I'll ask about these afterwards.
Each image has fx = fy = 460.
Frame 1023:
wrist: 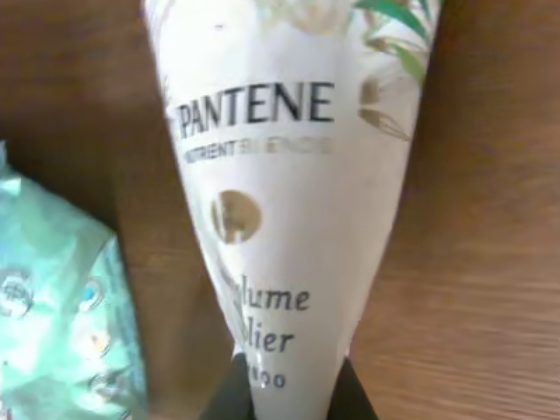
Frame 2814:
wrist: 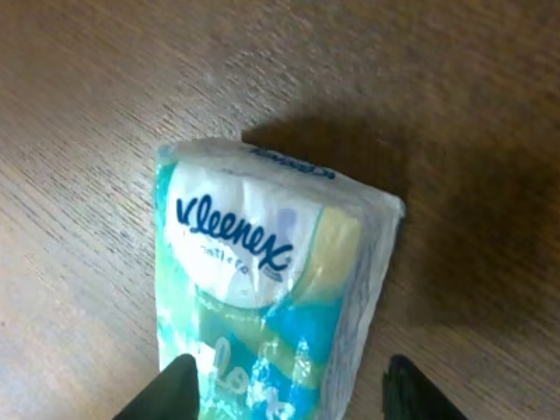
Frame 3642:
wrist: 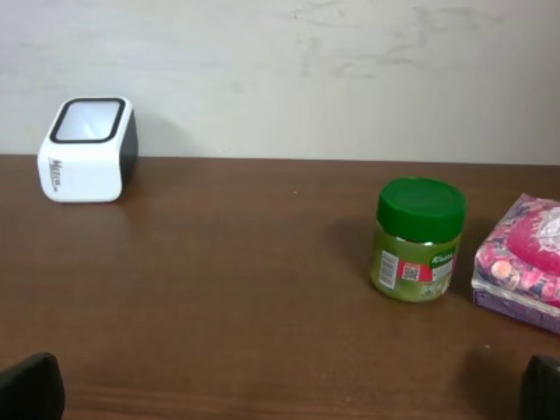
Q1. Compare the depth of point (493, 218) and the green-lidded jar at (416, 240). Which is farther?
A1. point (493, 218)

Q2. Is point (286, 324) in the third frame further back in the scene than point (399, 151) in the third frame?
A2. no

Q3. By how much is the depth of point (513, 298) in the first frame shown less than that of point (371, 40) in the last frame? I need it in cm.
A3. 45.5

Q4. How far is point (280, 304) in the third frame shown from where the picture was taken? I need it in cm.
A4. 36.5

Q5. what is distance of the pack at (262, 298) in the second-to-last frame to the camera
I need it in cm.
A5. 8.6

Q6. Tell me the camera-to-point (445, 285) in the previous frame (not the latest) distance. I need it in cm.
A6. 9.8

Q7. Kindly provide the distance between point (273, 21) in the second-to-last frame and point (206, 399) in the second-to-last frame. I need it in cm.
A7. 8.8

